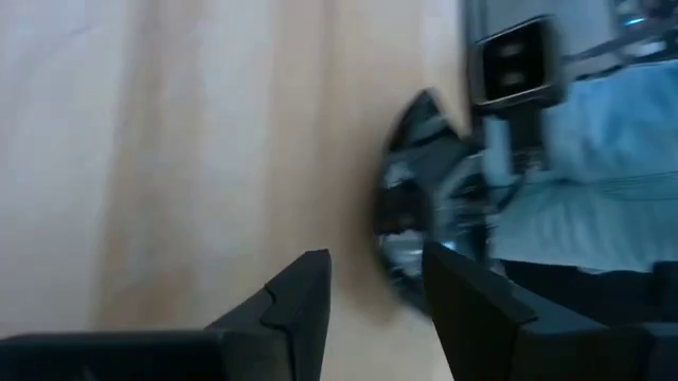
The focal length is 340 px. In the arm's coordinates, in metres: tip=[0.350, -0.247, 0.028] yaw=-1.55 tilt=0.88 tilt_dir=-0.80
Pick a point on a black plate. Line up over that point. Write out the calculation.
Black plate: at (417, 201)
Spot straight below the gripper: (316, 256)
Offset right in the picture ~ 0.030 m
Offset up in the picture ~ 0.021 m
Picture right, in the arm's axes = (cos(yaw), sin(yaw)) = (cos(-1.55), sin(-1.55)) = (0.021, -1.000)
Picture up, in the arm's axes = (-sin(yaw), cos(yaw)) = (1.000, 0.021)
Move = offset right * picture right + offset up * picture up = 0.030 * (0.021, -1.000) + 0.021 * (1.000, 0.021) = (0.022, -0.030) m
Goal = tip + move = (0.350, -0.247) + (0.022, -0.030) = (0.372, -0.277) m
Distance to move = sqrt(0.022**2 + (-0.030)**2) = 0.037 m
Already lined up (within 0.02 m)? 0.037 >= 0.02, so no
